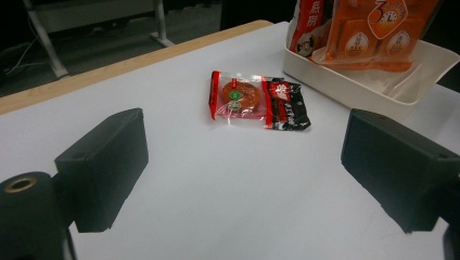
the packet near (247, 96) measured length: 5.9 in
